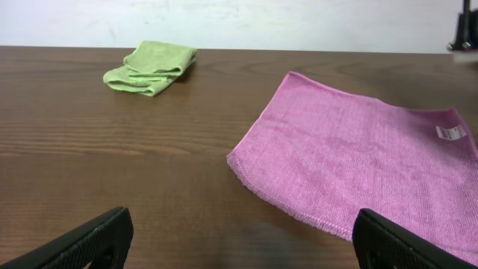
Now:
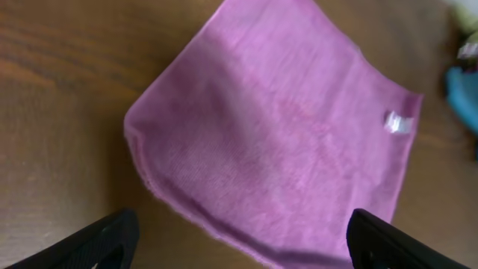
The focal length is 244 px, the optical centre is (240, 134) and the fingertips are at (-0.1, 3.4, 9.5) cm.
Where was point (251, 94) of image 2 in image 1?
[302, 138]
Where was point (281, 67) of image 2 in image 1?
[319, 122]
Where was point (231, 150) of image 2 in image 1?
[298, 169]
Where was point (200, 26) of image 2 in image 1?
[259, 115]
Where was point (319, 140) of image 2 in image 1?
[370, 156]
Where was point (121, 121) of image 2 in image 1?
[225, 163]
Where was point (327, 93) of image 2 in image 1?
[363, 128]
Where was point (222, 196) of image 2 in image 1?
[299, 197]
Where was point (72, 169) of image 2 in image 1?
[202, 189]
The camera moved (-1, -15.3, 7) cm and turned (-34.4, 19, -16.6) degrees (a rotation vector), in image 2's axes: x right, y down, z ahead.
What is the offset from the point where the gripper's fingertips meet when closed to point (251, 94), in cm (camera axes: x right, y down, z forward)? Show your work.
Match in image 1: (302, 138)
Lens distortion: small
Corrected for the turn = (302, 138) rotated by (34.4, -19, 16.6) degrees = (242, -15)
Disparity in y = -15 - 94 = -109 px
Pixels from centre = -15 - 134 = -149 px
Depth = (focal length * move down - pixels from centre * move ahead) / disparity = (244 * (-15.3) - (-149) * 7) / (-109) = (-3733.2 - (-1043)) / (-109) = -2690.2 / (-109) = 24.7 cm
Right of the camera = (x - centre x) * depth / focal length = (251 - 240) * 24.7 / 244 = 1.1 cm
Down from the camera = (y - centre y) * depth / focal length = (94 - 134) * 24.7 / 244 = -4.0 cm
From the fingertips = (right, down, depth) - fingertips = (1.1, -4.0, 24.7) - (-0.1, 3.4, 9.5) = (1.2, -7.4, 15.2) cm
Would the fingertips close on that exact spot? no
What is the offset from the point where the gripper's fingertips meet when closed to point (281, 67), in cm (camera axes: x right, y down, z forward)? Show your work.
Match in image 1: (319, 122)
Lens distortion: small
Corrected for the turn = (319, 122) rotated by (34.4, -19, 16.6) degrees = (266, -27)
Disparity in y = -27 - 67 = -94 px
Pixels from centre = -27 - 134 = -161 px
Depth = (focal length * move down - pixels from centre * move ahead) / disparity = (244 * (-15.3) - (-161) * 7) / (-94) = (-3733.2 - (-1127)) / (-94) = -2606.2 / (-94) = 27.7 cm
Right of the camera = (x - centre x) * depth / focal length = (281 - 240) * 27.7 / 244 = 4.7 cm
Down from the camera = (y - centre y) * depth / focal length = (67 - 134) * 27.7 / 244 = -7.6 cm
From the fingertips = (right, down, depth) - fingertips = (4.7, -7.6, 27.7) - (-0.1, 3.4, 9.5) = (4.8, -11.0, 18.2) cm
Would the fingertips close on that exact spot? no
